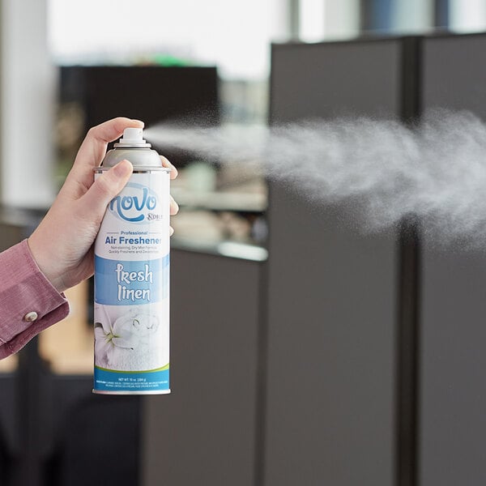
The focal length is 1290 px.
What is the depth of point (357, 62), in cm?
136.7
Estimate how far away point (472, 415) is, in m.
1.31
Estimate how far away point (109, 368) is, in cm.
114.0
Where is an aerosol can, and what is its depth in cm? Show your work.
Position in the image: (134, 276)
Edge pixels: (130, 393), (137, 128)
Apparent span = √((137 - 130)² + (393 - 128)²) = 265 px
Actual span ≈ 23.3 cm
Distance from the camera = focal length · actual span / apparent span = 1290 · 23.3 / 265 = 113.4 cm
